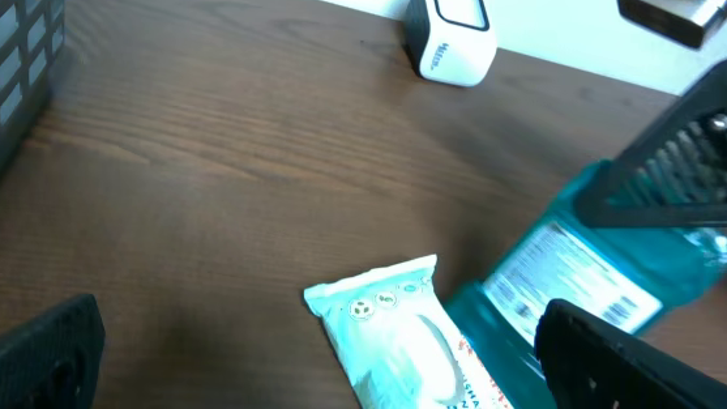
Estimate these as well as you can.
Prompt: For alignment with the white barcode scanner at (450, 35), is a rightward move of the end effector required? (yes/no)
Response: Yes.

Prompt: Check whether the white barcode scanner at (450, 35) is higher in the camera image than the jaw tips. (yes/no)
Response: Yes.

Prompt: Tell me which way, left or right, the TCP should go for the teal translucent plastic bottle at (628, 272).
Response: Right.

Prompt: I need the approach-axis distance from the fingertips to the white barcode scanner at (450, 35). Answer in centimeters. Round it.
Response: Approx. 41 cm.

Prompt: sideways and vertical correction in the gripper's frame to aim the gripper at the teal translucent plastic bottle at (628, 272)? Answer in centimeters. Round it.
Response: 13 cm to the right, 5 cm down.

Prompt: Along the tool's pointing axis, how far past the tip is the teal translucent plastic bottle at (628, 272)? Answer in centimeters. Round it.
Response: Approx. 8 cm.

